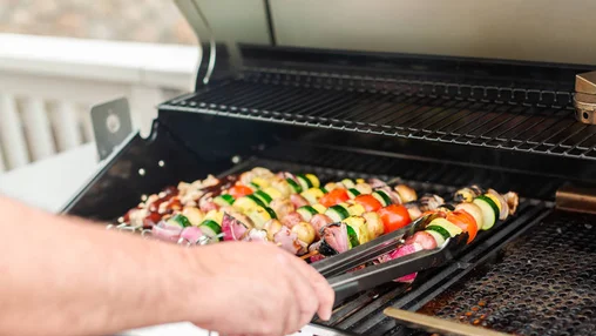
Of the metal grill tongs located at column 379, row 270 and the skewer of vegetables located at column 458, row 221, the camera is closer to the metal grill tongs.
The direct distance between the skewer of vegetables located at column 458, row 221 and the metal grill tongs located at column 379, row 270 works out to 21cm.
In camera coordinates, the spot at column 248, row 44 has a depth of 162cm.
Comparing how far the spot at column 383, row 314 and the spot at column 180, row 177 are from the camera, the nearer is the spot at column 383, row 314.
distance from the spot at column 248, row 44 to the spot at column 584, row 4 is roughly 52cm
The estimated distance from the spot at column 180, row 177 to the spot at column 383, row 314 is 50cm.
The spot at column 584, row 4 appears at a camera distance of 131cm.
